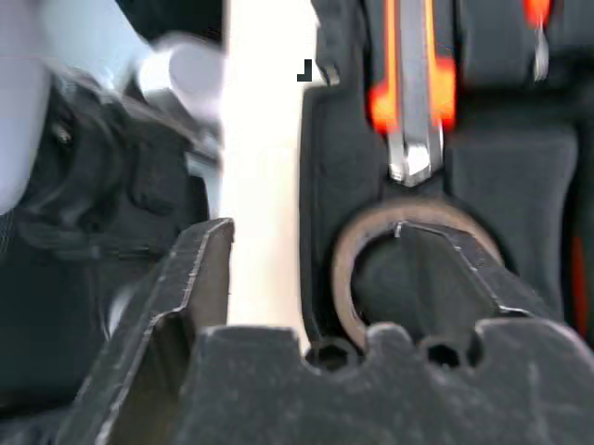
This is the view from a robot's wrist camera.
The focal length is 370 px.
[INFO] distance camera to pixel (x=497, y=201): 4.2 inches
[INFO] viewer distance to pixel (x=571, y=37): 4.4 inches
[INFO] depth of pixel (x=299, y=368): 2.1 inches
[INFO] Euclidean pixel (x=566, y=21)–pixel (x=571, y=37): 0.2 inches
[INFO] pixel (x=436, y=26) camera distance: 4.9 inches
